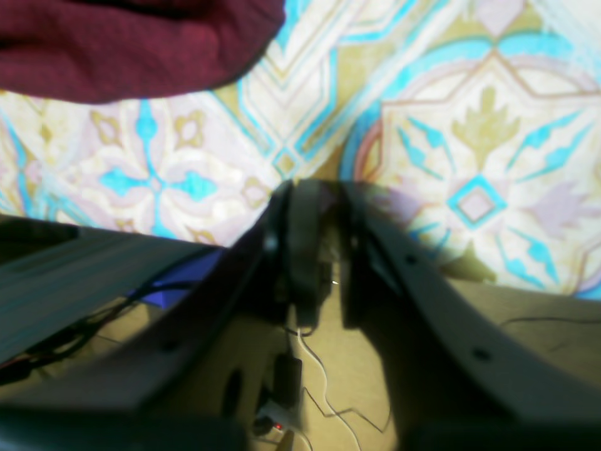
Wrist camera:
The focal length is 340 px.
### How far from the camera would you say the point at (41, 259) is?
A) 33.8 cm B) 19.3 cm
A

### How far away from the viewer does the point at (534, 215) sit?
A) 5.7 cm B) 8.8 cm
B

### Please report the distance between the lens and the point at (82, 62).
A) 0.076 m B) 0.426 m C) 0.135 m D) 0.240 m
C

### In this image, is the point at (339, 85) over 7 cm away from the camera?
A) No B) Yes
B

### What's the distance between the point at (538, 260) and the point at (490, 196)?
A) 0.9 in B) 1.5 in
A

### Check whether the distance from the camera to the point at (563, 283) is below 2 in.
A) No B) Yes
A

